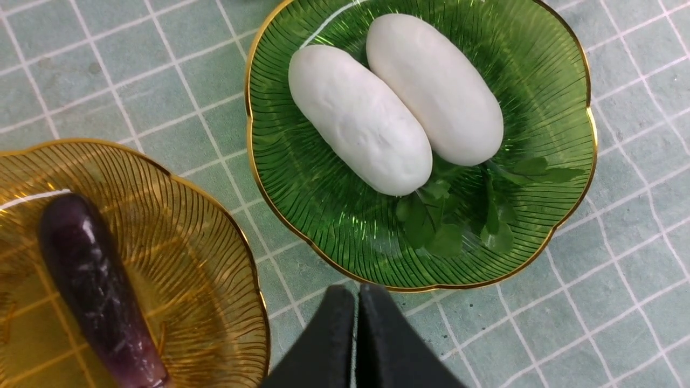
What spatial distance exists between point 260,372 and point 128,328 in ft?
0.28

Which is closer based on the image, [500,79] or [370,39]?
[370,39]

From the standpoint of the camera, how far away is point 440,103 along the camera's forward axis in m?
0.33

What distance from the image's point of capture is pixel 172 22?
364mm

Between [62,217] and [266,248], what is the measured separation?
0.422 feet

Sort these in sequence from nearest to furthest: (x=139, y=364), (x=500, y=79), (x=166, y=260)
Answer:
1. (x=139, y=364)
2. (x=166, y=260)
3. (x=500, y=79)

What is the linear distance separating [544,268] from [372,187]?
150 millimetres

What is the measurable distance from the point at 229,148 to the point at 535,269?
0.813 ft

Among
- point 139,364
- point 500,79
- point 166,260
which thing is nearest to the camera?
point 139,364

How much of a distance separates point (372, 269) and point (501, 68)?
190 mm

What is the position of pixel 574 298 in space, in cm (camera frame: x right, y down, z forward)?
(17.4, 7.5, 37.4)

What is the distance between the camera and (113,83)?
0.35m

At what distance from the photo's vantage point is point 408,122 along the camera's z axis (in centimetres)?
32.5

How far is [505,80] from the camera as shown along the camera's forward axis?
0.39 m

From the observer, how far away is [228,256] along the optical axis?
0.33m

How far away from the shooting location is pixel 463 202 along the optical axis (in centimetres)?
36.5

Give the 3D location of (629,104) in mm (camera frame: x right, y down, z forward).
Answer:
(232, -78, 400)

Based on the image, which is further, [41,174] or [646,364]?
[646,364]

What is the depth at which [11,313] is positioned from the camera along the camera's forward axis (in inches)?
12.87

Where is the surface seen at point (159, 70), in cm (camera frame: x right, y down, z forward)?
(-13.7, -9.5, 35.9)

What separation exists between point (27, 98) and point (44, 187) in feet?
0.25

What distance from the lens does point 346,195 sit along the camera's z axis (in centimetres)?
36.0

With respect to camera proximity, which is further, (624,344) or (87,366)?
(624,344)
